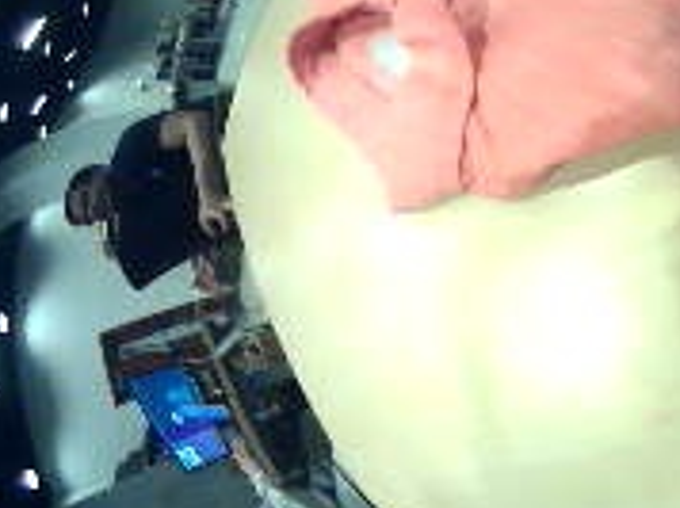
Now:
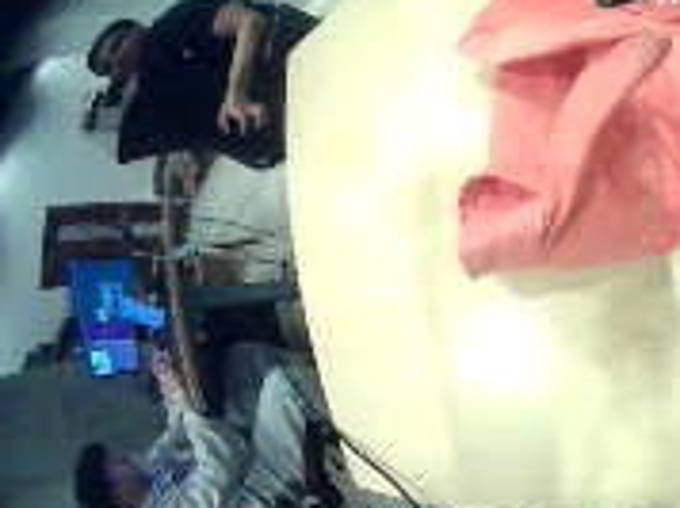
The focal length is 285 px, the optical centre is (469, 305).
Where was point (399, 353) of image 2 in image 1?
[385, 445]
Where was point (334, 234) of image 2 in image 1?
[296, 328]
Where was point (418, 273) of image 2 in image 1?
[364, 362]
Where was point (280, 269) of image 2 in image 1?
hidden
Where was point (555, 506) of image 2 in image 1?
out of view
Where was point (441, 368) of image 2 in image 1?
[425, 462]
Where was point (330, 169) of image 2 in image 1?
[272, 261]
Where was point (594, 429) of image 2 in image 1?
out of view
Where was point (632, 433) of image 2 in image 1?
out of view
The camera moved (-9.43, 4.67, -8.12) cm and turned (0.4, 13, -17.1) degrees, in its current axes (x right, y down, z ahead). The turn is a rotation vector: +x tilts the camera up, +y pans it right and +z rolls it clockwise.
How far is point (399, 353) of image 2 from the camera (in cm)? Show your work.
Match in image 1: (385, 445)
Lens distortion: too large to triangulate
Estimated depth ≈ 30.5 cm
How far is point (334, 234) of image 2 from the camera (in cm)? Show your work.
Match in image 1: (296, 328)
Lens distortion: too large to triangulate
Estimated depth ≈ 33.0 cm
